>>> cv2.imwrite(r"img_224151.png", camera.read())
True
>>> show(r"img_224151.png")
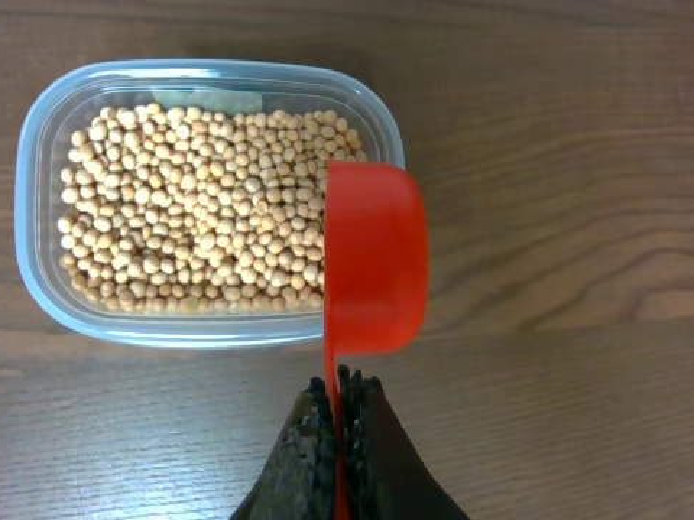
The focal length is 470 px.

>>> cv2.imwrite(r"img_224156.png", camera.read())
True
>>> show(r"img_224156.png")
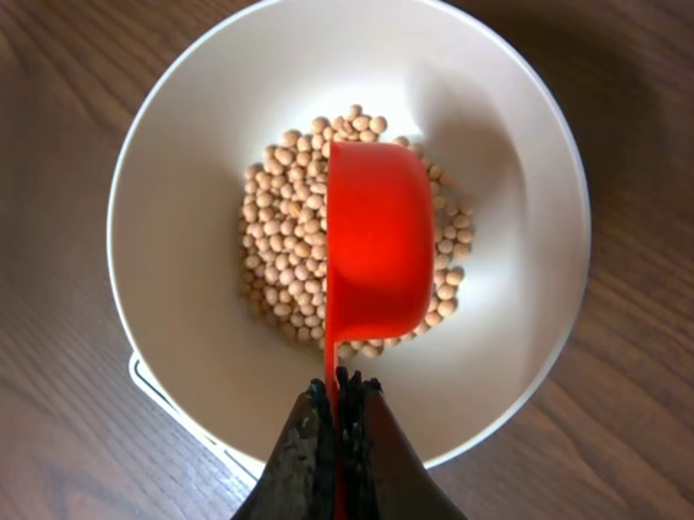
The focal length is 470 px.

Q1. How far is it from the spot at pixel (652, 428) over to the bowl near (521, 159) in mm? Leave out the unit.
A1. 157

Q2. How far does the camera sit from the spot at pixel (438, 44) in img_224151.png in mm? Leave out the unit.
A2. 293

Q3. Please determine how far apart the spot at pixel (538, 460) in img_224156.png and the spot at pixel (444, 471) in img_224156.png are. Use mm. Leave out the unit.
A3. 47

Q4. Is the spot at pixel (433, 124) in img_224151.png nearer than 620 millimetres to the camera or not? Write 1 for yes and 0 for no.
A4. 1

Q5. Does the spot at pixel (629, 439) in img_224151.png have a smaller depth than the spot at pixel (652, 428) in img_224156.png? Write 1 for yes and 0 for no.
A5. 0

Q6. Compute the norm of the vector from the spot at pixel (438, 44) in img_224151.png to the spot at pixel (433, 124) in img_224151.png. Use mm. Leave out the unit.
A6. 52

